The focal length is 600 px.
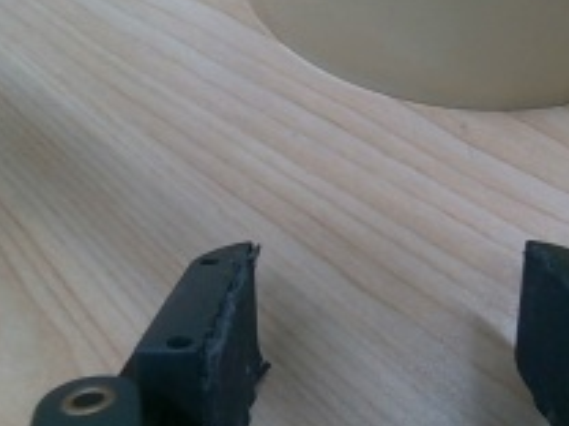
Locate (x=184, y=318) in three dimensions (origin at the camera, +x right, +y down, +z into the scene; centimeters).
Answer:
(-1.2, 1.3, 7.2)

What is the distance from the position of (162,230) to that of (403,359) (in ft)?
0.184

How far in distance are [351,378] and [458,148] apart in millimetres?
60

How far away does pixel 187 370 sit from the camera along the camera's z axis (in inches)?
2.55

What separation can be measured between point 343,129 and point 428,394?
6.5cm

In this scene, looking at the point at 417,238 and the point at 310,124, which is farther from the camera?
the point at 310,124

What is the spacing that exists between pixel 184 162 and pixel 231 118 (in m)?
0.016

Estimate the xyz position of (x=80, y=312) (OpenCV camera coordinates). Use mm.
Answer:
(-39, 19, 117)

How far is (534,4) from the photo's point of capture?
0.115 meters

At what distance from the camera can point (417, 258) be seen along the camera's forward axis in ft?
0.387

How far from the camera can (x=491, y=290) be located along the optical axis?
11.3cm

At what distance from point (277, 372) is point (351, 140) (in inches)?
2.26

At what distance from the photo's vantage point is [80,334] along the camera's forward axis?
114 millimetres

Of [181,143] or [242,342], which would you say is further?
[181,143]

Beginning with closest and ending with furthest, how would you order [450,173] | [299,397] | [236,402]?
[236,402], [299,397], [450,173]

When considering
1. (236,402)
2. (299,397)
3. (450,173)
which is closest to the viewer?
(236,402)

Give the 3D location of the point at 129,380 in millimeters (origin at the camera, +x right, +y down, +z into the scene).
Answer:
(-17, 18, 65)

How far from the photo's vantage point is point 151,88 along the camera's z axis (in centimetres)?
15.1

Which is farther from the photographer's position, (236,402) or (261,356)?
(261,356)

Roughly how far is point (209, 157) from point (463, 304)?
0.065 meters

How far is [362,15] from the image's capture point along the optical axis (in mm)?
131

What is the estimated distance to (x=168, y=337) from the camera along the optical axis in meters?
0.068

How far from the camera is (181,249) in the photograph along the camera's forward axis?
0.405 feet
